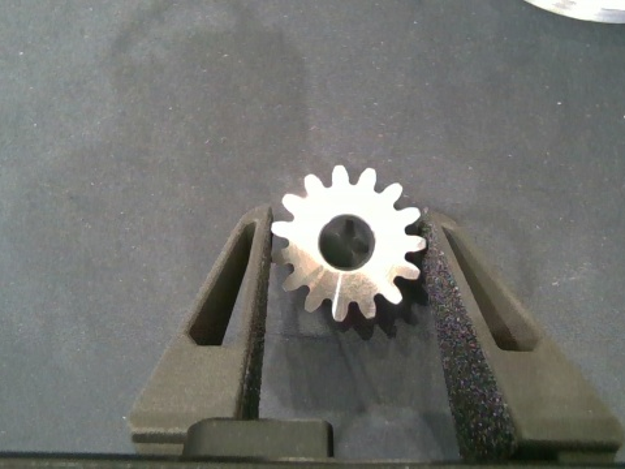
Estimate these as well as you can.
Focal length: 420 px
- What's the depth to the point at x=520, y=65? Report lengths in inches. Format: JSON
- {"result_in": 5.5}
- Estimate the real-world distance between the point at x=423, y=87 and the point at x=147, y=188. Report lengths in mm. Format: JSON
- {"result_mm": 99}
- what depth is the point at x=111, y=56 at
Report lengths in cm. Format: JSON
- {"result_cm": 14.4}
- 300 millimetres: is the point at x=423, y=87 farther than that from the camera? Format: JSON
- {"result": false}
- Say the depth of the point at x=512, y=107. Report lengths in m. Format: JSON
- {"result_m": 0.139}
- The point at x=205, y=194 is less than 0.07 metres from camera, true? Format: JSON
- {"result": false}
